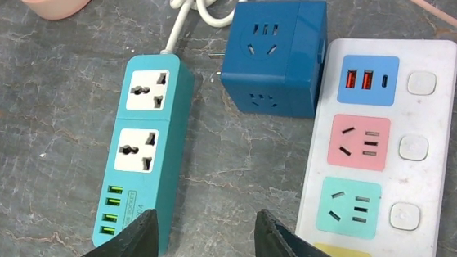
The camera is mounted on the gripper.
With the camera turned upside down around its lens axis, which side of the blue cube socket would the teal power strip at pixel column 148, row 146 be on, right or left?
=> Right.
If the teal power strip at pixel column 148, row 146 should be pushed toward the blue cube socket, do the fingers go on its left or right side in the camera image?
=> Left.
